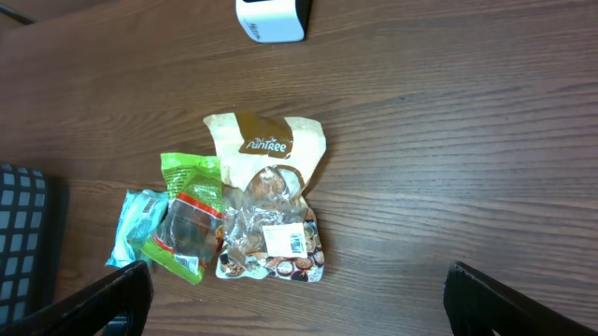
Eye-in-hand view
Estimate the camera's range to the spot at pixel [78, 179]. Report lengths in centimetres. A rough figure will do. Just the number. 57
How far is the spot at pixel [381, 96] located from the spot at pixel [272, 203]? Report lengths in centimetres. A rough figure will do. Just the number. 19
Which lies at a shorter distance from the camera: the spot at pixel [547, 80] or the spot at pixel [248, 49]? spot at pixel [547, 80]
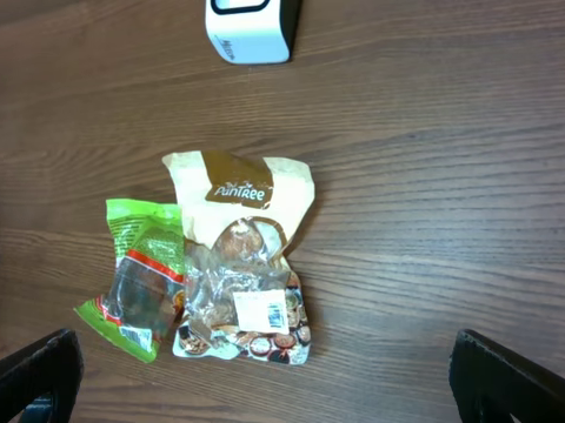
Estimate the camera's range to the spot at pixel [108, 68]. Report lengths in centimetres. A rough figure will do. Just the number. 55
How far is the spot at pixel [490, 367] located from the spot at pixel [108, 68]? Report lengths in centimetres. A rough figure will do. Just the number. 60
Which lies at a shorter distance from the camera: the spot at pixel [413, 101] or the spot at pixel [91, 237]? spot at pixel [413, 101]
